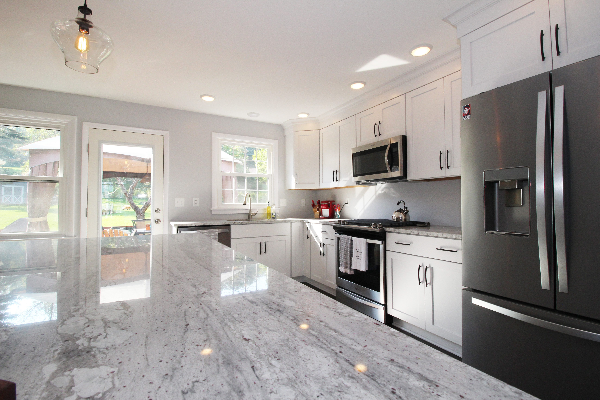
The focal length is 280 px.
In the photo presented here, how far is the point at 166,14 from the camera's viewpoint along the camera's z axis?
1.78 metres

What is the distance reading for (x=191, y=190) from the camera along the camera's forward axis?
3.59 metres

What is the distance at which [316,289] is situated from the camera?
3680 millimetres

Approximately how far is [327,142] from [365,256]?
175 centimetres

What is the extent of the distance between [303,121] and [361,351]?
3.78 m

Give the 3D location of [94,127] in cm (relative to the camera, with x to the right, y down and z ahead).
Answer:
(-225, -80, 308)

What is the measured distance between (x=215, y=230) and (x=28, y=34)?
7.00 ft

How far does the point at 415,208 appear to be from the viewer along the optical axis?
288 centimetres

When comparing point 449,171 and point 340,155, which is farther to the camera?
point 340,155

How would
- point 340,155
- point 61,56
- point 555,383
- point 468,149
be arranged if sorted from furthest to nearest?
point 340,155, point 61,56, point 468,149, point 555,383

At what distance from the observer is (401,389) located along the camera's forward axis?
0.32 m

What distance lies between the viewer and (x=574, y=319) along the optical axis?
3.95ft

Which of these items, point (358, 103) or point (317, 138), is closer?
point (358, 103)

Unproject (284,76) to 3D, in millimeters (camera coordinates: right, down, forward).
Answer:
(-142, -1161, 2627)

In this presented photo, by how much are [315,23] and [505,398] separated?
6.93 ft

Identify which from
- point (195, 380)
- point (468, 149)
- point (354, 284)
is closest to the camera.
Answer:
point (195, 380)

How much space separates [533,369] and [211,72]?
300 cm

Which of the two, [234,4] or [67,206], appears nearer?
[234,4]

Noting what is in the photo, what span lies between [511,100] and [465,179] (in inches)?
17.9

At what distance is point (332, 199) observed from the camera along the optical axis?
4.21 m

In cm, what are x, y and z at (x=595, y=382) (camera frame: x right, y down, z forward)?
(121, 74, 114)

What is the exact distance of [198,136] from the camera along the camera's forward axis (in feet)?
12.0

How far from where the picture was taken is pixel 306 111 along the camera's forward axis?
365 cm
